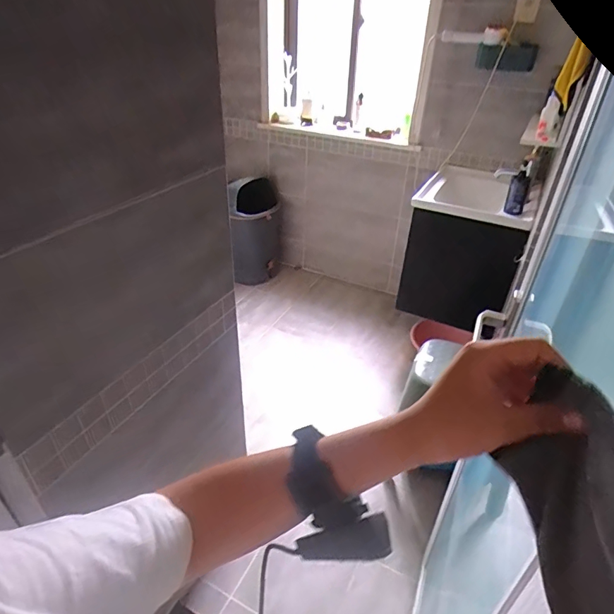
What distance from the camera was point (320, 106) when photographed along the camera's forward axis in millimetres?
2170

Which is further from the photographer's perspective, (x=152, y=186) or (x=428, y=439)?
(x=152, y=186)

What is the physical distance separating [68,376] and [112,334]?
94mm

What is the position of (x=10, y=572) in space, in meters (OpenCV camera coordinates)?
(-0.146, 0.131, 0.215)

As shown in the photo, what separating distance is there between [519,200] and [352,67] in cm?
93.5

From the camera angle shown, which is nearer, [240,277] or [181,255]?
[181,255]

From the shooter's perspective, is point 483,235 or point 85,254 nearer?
point 85,254

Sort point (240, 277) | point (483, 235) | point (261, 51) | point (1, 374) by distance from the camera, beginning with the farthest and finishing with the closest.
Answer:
1. point (240, 277)
2. point (261, 51)
3. point (483, 235)
4. point (1, 374)

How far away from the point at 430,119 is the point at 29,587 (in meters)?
2.220

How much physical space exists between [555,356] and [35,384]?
2.314 ft

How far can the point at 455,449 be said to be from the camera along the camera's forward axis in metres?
0.294

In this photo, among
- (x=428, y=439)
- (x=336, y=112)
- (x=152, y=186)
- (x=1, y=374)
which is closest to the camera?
(x=428, y=439)

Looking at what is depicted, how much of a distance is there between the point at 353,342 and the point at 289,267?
0.700 m

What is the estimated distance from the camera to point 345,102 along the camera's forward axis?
85.03 inches

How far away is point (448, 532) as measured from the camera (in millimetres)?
1323

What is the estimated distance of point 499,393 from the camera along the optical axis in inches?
11.16

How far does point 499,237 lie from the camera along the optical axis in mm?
1701

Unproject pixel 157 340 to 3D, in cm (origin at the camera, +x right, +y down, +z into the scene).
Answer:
(-29.2, 6.6, 85.5)

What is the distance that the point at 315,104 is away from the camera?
2208 mm

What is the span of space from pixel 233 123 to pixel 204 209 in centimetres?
157.8

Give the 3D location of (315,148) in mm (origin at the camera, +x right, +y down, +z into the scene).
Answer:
(43, -838, 2309)

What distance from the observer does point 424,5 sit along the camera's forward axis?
5.894 ft

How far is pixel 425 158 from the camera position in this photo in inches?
85.69
